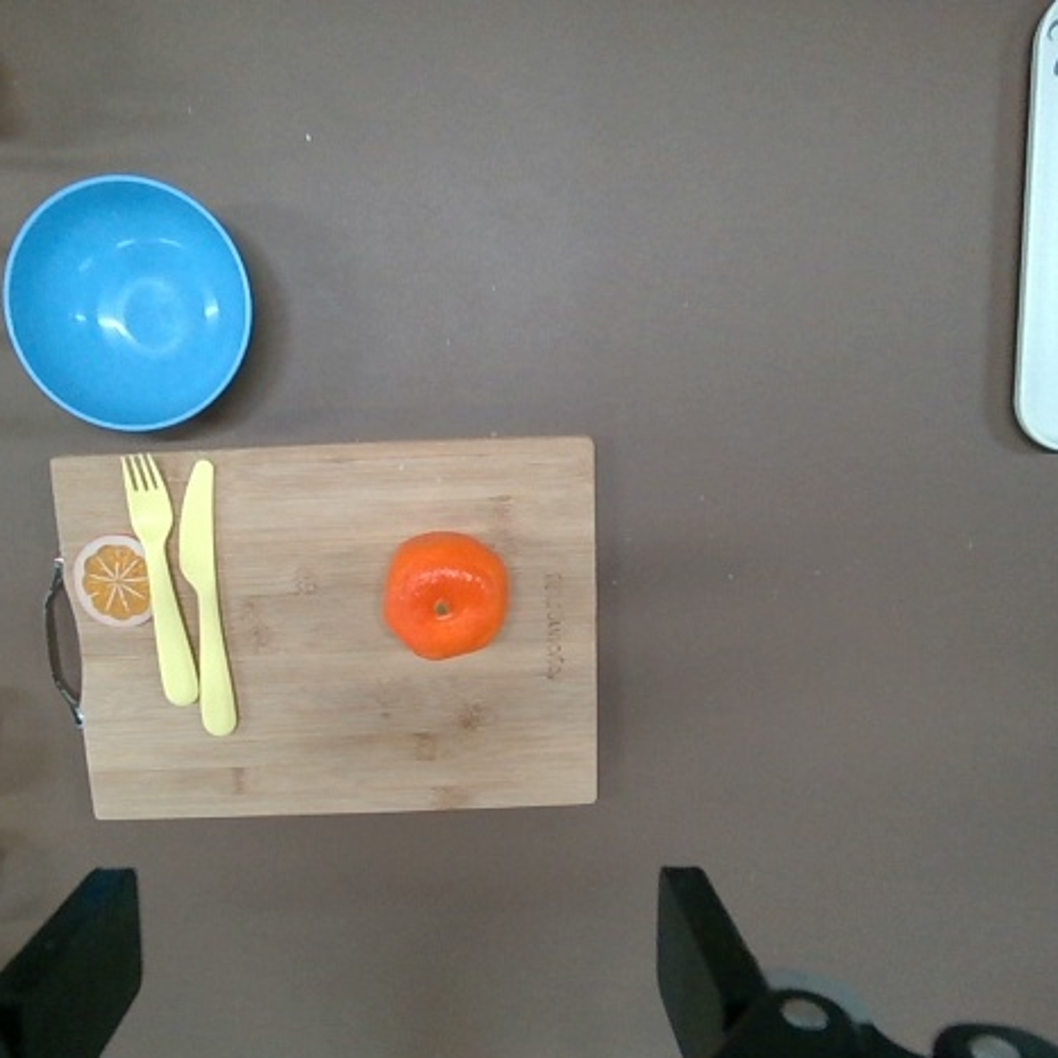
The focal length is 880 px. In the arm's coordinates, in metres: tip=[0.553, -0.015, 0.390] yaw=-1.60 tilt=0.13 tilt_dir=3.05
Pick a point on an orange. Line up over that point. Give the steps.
Orange: at (446, 589)
Going straight down, the gripper lands at: (444, 529)
Offset right in the picture ~ 0.002 m
Offset up in the picture ~ -0.026 m
Picture right, in the arm's axes = (cos(yaw), sin(yaw)) = (cos(-1.60), sin(-1.60)) = (-0.029, -1.000)
Picture up, in the arm's axes = (-sin(yaw), cos(yaw)) = (1.000, -0.029)
Move = offset right * picture right + offset up * picture up = 0.002 * (-0.029, -1.000) + (-0.026) * (1.000, -0.029) = (-0.026, -0.001) m
Goal = tip + move = (0.553, -0.015) + (-0.026, -0.001) = (0.527, -0.016) m
Length of the move = sqrt((-0.026)**2 + (-0.001)**2) = 0.026 m
Lined up to begin with (within 0.02 m)? 0.026 >= 0.02, so no
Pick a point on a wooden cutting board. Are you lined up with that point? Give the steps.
Wooden cutting board: at (355, 725)
Going straight down, the gripper lands at: (444, 529)
Offset right in the picture ~ -0.059 m
Offset up in the picture ~ -0.129 m
Picture right, in the arm's axes = (cos(yaw), sin(yaw)) = (cos(-1.60), sin(-1.60)) = (-0.029, -1.000)
Picture up, in the arm's axes = (-sin(yaw), cos(yaw)) = (1.000, -0.029)
Move = offset right * picture right + offset up * picture up = -0.059 * (-0.029, -1.000) + (-0.129) * (1.000, -0.029) = (-0.127, 0.063) m
Goal = tip + move = (0.553, -0.015) + (-0.127, 0.063) = (0.426, 0.048) m
Length of the move = sqrt((-0.127)**2 + 0.063**2) = 0.142 m
Lined up (within 0.02 m)? 0.142 >= 0.02, so no
